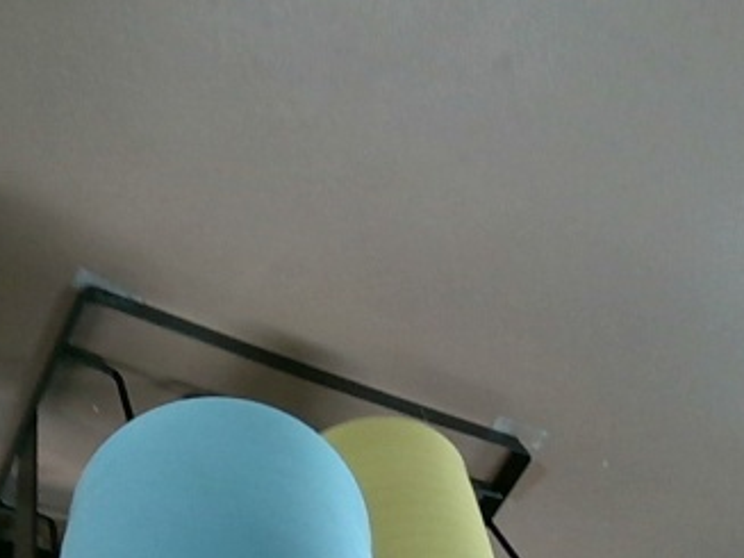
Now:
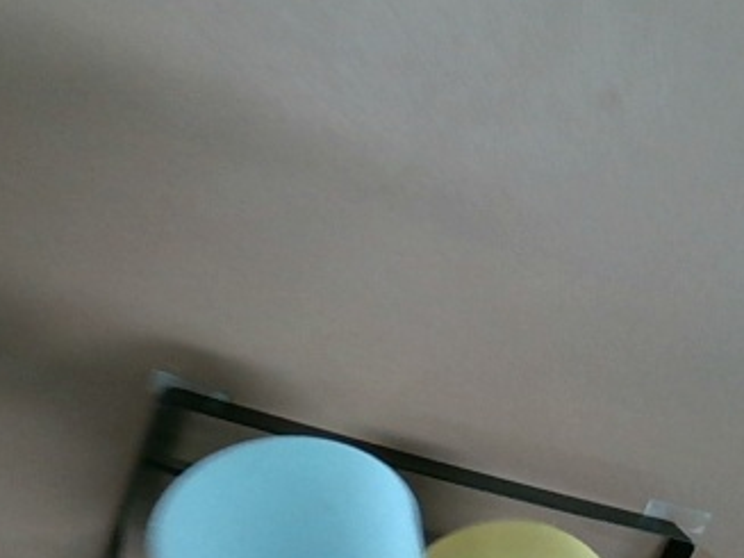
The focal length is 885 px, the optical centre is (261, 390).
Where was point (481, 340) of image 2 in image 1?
[371, 265]
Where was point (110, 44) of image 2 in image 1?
out of view
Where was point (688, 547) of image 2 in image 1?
[525, 459]
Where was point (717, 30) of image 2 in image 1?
[597, 13]
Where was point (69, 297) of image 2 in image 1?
[2, 192]
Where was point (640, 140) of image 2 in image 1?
[523, 102]
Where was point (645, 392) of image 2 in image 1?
[504, 323]
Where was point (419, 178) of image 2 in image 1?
[332, 115]
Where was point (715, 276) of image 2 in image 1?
[572, 228]
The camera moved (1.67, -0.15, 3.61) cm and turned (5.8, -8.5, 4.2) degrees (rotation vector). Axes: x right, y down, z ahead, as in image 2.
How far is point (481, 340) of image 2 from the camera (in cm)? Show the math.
Same point in image 1: (371, 265)
Lens distortion: small
Without the rotation = (371, 265) rotated by (-5.8, 8.5, -4.2) degrees = (500, 340)
Disparity in x = 500 − 481 = 19 px
Pixels from centre = 500 − 261 = 239 px
Depth = (focal length × move right − pixels from centre × move ahead) / disparity = (885 × 1.67 − 239 × 3.61) / 19 = (1477.95 − 862.79) / 19 = 615.16 / 19 = 32.4 cm
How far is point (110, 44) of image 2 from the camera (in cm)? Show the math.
Same point in image 1: out of view, so can't triangulate
Estimated depth ≈ 27.6 cm
